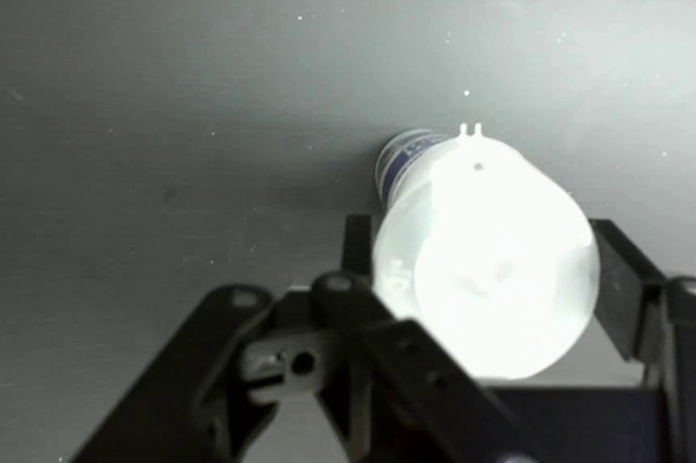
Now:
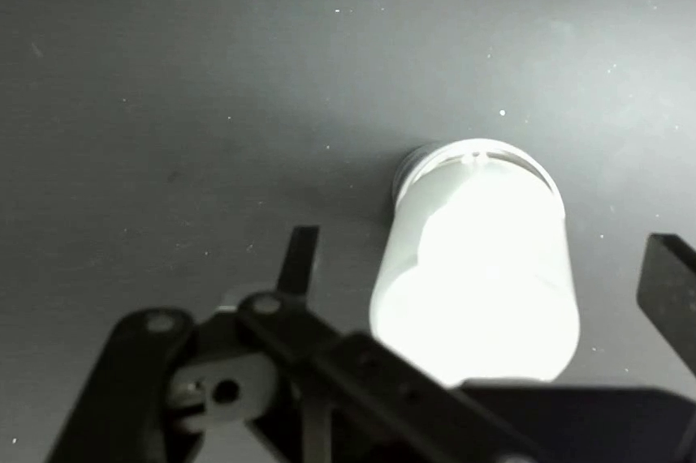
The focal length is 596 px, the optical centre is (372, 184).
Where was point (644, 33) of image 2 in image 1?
[587, 1]
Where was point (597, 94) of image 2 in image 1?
[551, 63]
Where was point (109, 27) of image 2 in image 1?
[82, 62]
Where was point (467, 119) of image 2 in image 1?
[436, 103]
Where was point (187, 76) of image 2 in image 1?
[166, 99]
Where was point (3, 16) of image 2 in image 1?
out of view
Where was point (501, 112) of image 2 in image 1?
[465, 92]
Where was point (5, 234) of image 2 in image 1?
[16, 273]
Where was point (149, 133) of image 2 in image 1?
[138, 158]
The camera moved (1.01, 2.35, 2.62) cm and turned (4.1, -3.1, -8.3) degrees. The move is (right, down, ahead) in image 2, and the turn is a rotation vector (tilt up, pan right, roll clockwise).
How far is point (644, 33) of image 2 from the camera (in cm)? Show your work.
In image 1: (587, 1)
Lens distortion: small
Corrected for the turn = (587, 1) rotated by (-4.1, 3.1, 8.3) degrees = (641, 78)
Parallax in y = 78 - 33 = 45 px
Pixels from centre = 78 - 184 = -106 px
Depth = (focal length × move down - pixels from centre × move ahead) / parallax = (596 × 2.35 - (-106) × 2.62) / 45 = (1400.6 - (-277.72)) / 45 = 1678.32 / 45 = 37.3 cm
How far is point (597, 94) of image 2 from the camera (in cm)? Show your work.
In image 1: (551, 63)
Lens distortion: small
Corrected for the turn = (551, 63) rotated by (-4.1, 3.1, 8.3) degrees = (597, 134)
Parallax in y = 134 - 94 = 40 px
Pixels from centre = 134 - 184 = -50 px
Depth = (focal length × move down - pixels from centre × move ahead) / parallax = (596 × 2.35 - (-50) × 2.62) / 40 = (1400.6 - (-131)) / 40 = 1531.6 / 40 = 38.3 cm
